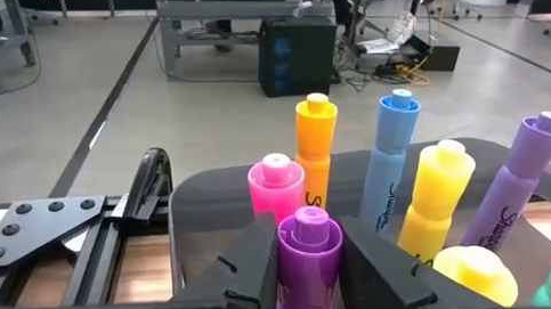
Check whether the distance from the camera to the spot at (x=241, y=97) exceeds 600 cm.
No
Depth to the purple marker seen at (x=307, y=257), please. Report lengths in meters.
0.091 m
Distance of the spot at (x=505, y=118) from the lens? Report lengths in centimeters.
243.3 cm
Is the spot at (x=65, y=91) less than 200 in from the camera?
Yes
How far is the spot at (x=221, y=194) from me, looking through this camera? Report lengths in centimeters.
18.3 cm
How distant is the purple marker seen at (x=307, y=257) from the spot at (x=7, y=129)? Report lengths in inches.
100.4 in
